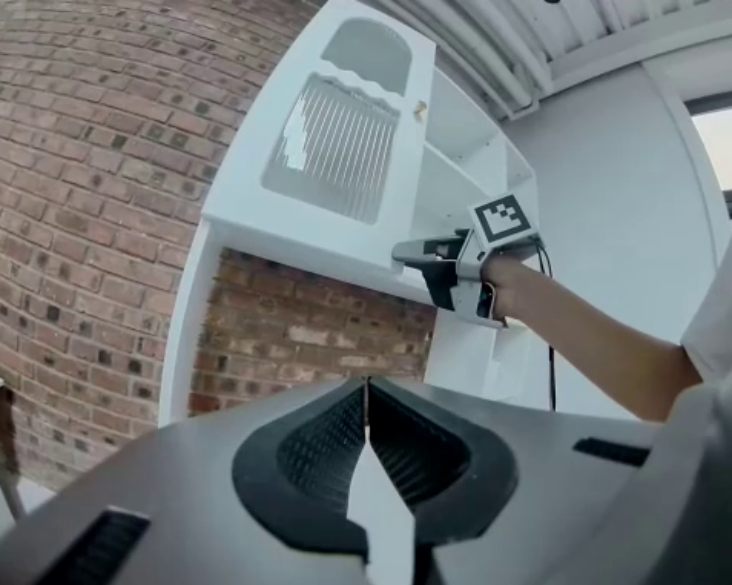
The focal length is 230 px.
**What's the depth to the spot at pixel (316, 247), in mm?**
330 mm

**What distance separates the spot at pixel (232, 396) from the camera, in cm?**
56.1 cm

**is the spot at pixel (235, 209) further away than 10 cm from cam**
yes

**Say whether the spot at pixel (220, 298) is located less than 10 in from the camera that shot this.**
no

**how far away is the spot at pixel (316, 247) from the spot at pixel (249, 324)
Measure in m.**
0.374 m

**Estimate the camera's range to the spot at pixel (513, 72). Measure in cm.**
85.1 cm

